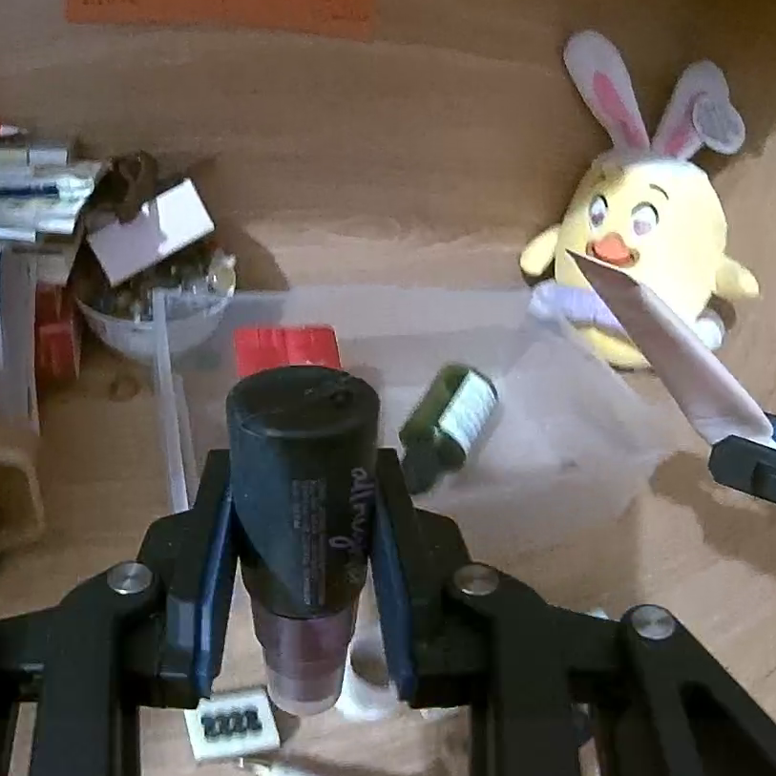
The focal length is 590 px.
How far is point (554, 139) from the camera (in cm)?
46.4
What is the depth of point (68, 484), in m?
0.292
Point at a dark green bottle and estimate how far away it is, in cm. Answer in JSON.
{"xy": [456, 408], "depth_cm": 31.8}
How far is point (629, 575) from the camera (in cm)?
27.8
